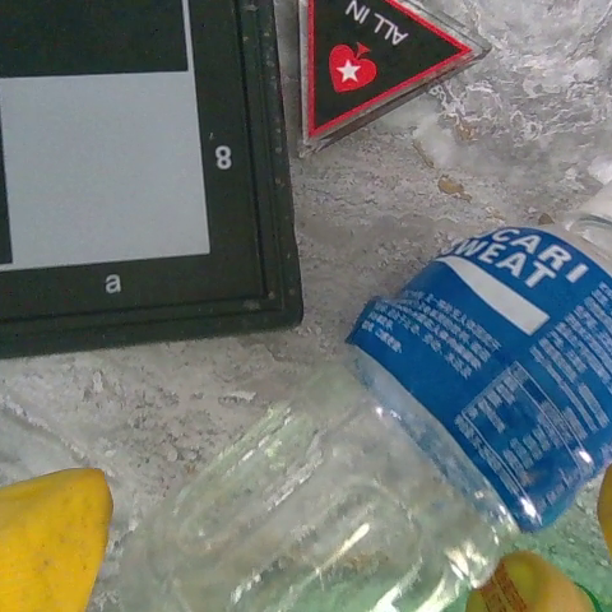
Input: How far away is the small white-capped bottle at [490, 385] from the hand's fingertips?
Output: 3.3 cm
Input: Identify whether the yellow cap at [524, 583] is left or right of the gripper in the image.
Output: Right
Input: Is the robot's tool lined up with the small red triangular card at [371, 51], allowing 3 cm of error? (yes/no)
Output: No
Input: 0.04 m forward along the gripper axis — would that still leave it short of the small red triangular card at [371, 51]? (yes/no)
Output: Yes
